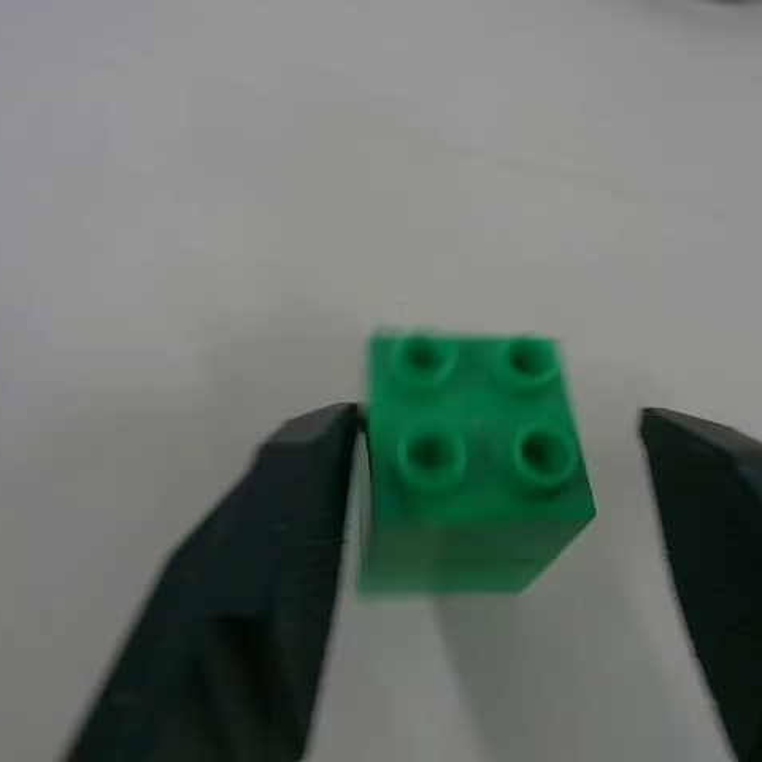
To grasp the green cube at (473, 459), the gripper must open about 1.2 inches.
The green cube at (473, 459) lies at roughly 3.5 inches from the camera.
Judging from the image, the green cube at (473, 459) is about 1.7 inches long.
